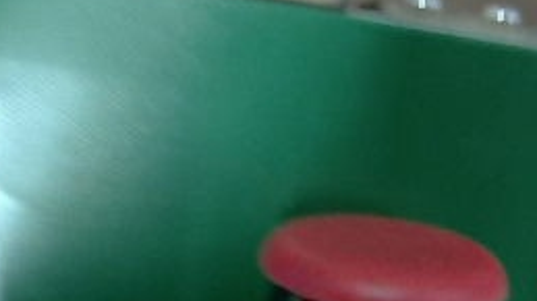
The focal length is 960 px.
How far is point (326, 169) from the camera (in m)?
0.18
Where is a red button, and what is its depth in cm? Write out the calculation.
Location: (380, 277)
Opposite edges: (262, 265), (506, 290)
Apparent size = √((506 - 262)² + (290 - 265)²) = 245 px
True size ≈ 4.4 cm
Depth = focal length · true size / apparent size = 960 · 4.4 / 245 = 17.2 cm
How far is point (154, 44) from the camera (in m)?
0.17
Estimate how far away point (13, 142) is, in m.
0.17
